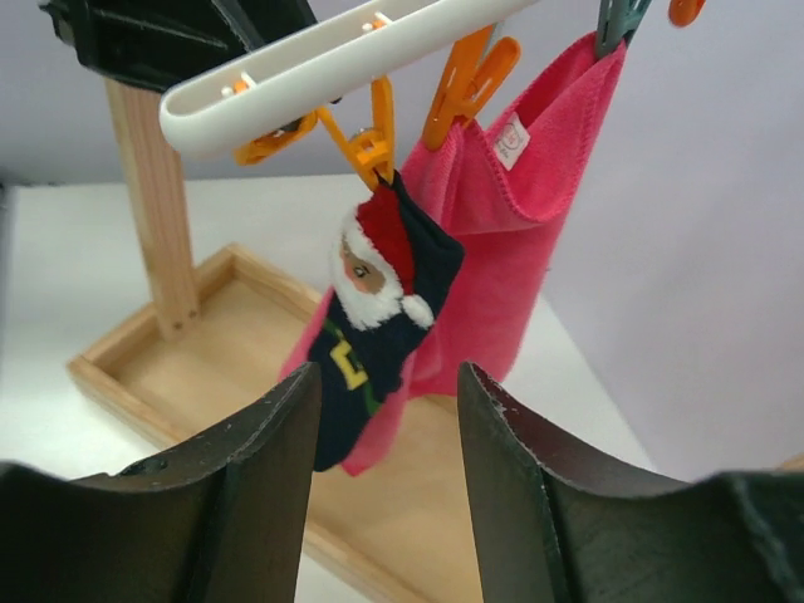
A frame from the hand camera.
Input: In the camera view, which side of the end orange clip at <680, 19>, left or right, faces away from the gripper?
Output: Right.
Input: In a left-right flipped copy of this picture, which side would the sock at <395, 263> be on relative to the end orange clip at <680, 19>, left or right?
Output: Right.
